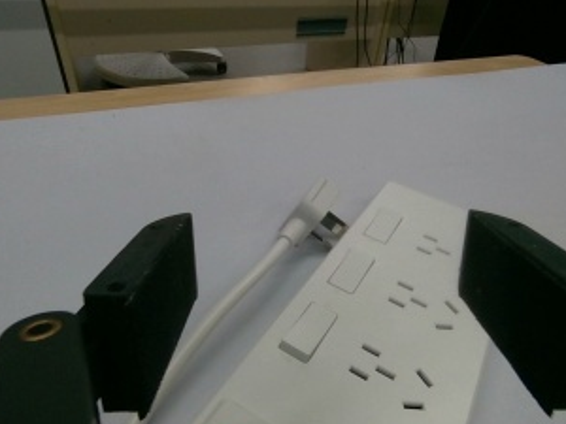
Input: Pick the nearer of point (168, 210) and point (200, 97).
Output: Point (168, 210)
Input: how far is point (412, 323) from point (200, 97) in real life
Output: About 14.1 inches
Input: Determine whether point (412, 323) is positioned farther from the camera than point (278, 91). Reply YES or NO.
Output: NO
